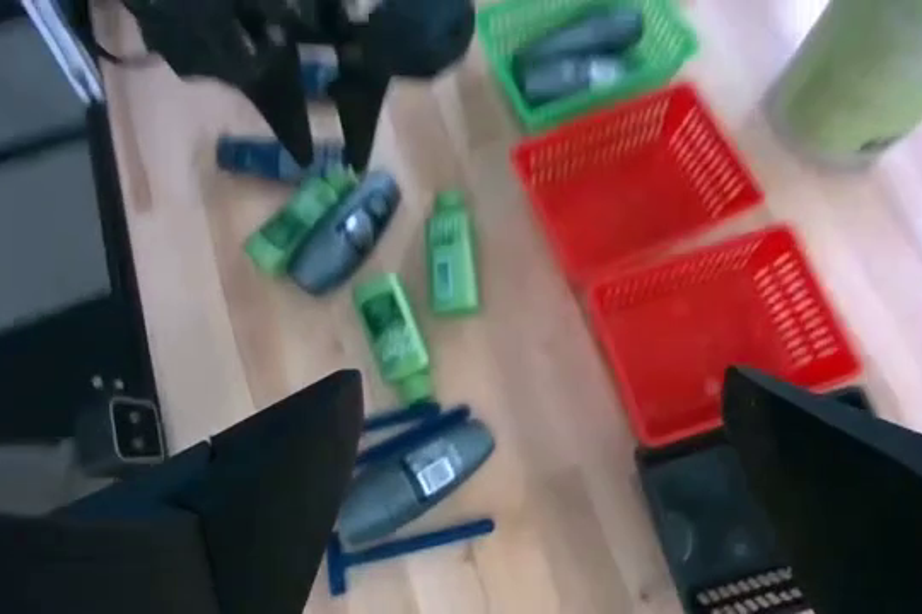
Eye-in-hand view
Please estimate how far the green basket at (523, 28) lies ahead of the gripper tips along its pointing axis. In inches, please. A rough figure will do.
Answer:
Approx. 16 inches.
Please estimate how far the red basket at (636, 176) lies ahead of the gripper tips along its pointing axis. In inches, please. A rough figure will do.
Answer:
Approx. 14 inches.
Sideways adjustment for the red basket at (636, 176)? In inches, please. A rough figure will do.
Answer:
My estimate is 4 inches right.
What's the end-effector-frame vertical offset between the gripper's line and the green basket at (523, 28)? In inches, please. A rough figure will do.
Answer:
The green basket at (523, 28) is 4 inches up.
